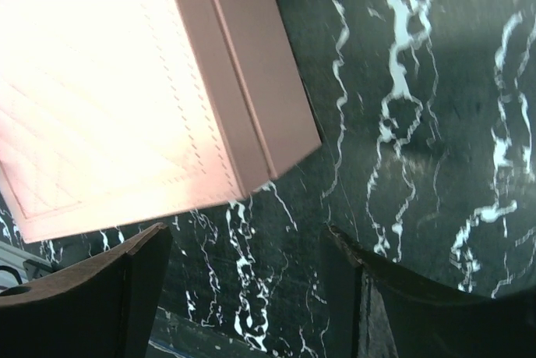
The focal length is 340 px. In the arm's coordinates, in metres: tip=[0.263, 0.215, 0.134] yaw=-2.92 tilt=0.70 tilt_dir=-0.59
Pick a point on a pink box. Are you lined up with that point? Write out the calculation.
Pink box: pixel (132, 99)
Spot straight below the gripper: (329, 159)
Offset right in the picture ≈ -0.073 m
Offset up in the picture ≈ 0.051 m
Picture right, in the arm's axes = (cos(yaw), sin(yaw)) = (cos(-2.92), sin(-2.92)) = (-0.976, -0.220)
Picture up, in the arm's axes = (-sin(yaw), cos(yaw)) = (0.220, -0.976)
Move = offset right × picture right + offset up × picture up = -0.073 × (-0.976, -0.220) + 0.051 × (0.220, -0.976) = (0.082, -0.034) m
New position = tip + move = (0.263, 0.215) + (0.082, -0.034) = (0.345, 0.181) m
Distance to move = √(0.082² + (-0.034)²) = 0.089 m
Lined up (within 0.02 m)? 0.089 ≥ 0.02, so no
